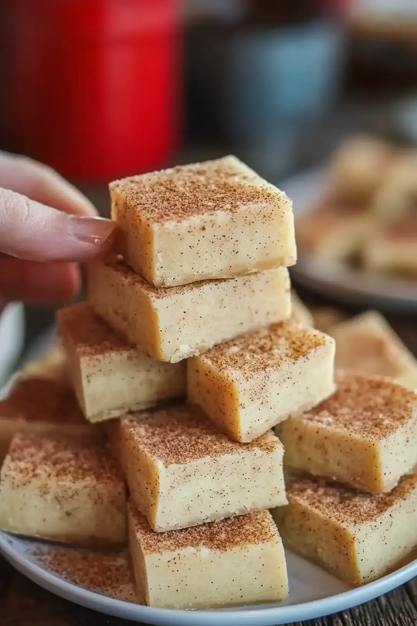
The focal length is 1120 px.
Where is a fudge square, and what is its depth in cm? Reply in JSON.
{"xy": [186, 308], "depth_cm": 22.7}
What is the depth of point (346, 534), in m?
0.224
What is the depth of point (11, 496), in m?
0.235
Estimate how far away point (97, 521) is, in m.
0.236
